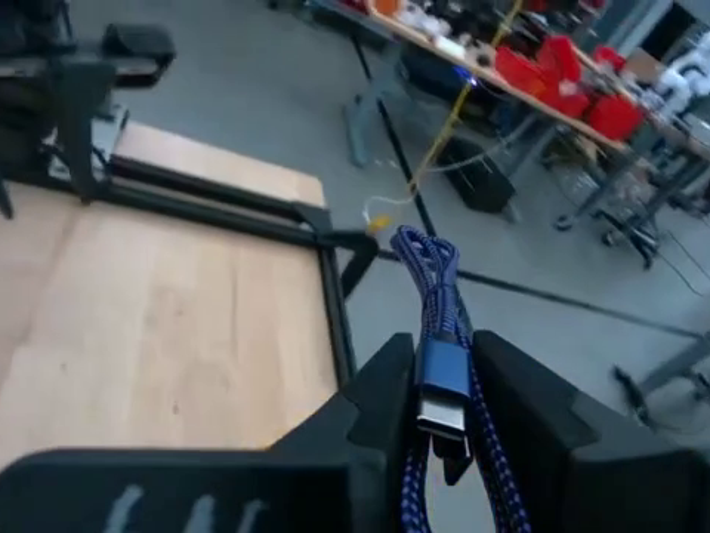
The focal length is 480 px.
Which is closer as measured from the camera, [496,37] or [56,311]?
[56,311]

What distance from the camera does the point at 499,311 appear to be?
2.343 metres

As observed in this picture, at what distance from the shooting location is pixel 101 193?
57.2 cm

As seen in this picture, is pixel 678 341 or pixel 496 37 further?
pixel 678 341

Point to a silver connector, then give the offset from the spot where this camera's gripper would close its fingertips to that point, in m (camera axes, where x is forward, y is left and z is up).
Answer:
[443, 403], offset (-0.022, 0.003, -0.006)

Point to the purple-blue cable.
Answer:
[431,296]

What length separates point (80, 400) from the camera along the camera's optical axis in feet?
1.366

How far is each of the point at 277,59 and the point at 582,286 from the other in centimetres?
251.7

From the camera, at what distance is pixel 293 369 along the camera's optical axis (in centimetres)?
53.2

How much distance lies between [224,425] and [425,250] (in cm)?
37.9

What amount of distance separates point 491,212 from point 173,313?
2.830 meters

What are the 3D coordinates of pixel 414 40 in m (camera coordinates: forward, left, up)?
(2.236, -0.285, 1.062)

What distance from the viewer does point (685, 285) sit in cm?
384.5

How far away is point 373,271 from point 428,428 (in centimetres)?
203.5

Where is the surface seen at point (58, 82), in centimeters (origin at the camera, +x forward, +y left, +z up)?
(29.1, 17.3, 10.8)

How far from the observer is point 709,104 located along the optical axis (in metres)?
3.135

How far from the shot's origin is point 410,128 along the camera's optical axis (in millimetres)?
3480

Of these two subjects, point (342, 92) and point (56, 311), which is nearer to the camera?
point (56, 311)

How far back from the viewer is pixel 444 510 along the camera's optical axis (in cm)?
147.3
